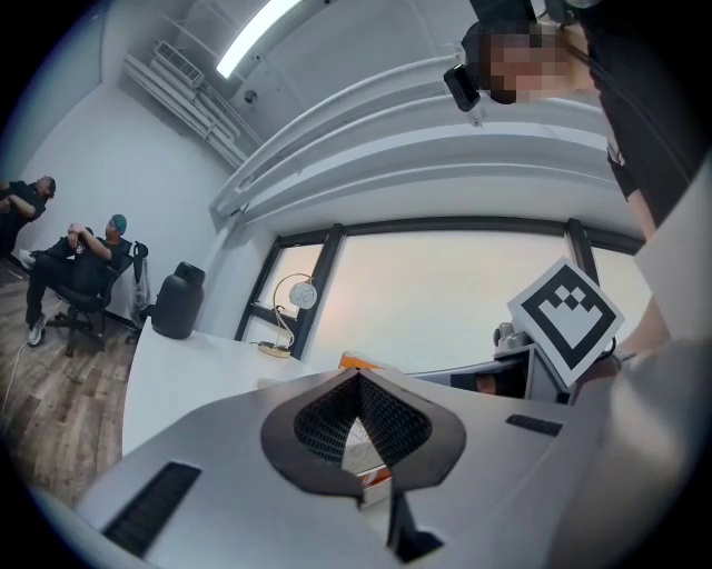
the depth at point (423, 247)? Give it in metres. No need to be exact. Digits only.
1.02
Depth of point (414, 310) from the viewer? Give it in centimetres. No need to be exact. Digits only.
91
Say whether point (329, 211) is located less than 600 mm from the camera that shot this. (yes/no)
no
